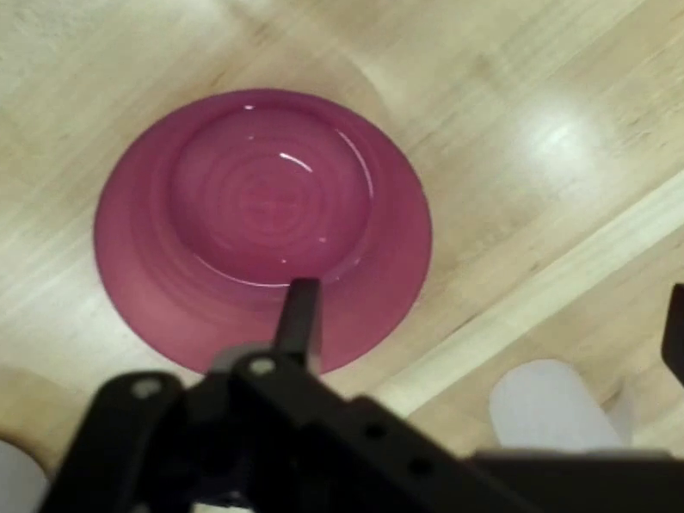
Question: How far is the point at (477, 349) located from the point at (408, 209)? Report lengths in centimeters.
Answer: 10.4 cm

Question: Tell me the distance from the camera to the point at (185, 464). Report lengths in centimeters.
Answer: 11.1 cm

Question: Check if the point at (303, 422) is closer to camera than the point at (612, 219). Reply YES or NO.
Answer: YES

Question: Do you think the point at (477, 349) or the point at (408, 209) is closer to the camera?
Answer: the point at (408, 209)

